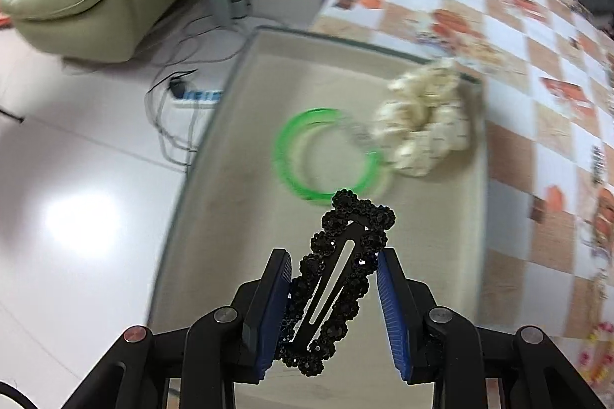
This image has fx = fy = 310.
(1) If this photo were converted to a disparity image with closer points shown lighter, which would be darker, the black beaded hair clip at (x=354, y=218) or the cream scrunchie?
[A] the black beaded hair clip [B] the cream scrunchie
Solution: B
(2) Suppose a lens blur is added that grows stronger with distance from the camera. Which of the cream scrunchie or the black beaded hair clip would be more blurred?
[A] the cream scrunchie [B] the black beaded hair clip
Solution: A
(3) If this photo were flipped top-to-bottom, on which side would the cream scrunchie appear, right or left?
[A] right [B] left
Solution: A
